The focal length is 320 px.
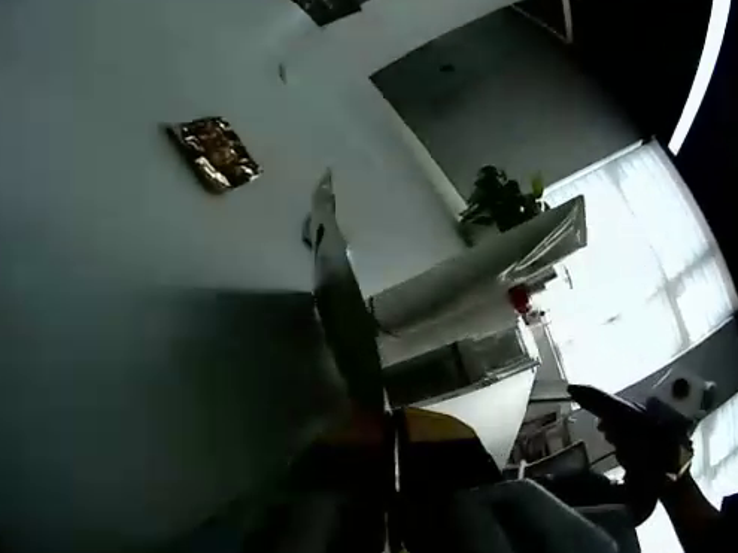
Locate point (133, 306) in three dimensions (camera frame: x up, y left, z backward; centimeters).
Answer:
(-1.4, 10.2, -10.8)

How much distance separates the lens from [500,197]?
3.180 feet

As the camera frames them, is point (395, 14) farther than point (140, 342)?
Yes

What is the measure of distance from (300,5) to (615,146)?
272.2 centimetres

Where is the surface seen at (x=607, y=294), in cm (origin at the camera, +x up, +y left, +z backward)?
(-15.7, -183.6, -192.4)

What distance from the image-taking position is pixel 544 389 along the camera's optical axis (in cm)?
108.5

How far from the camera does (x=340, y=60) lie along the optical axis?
70.6cm

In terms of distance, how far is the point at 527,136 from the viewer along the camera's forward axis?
237.0 centimetres

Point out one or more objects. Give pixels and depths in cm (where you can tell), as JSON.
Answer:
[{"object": "packet", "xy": [342, 310]}, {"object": "plant", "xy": [500, 196], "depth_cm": 97.0}]

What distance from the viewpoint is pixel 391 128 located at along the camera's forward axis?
2.709 ft

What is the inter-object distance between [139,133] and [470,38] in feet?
12.975

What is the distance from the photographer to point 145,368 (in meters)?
0.102

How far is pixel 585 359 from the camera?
1943 millimetres

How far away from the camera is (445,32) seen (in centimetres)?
221.4

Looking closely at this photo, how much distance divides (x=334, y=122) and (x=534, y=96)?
2927mm

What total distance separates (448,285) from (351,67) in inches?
33.76

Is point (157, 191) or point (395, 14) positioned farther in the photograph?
point (395, 14)

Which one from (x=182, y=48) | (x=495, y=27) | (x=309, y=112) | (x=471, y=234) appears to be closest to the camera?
(x=182, y=48)
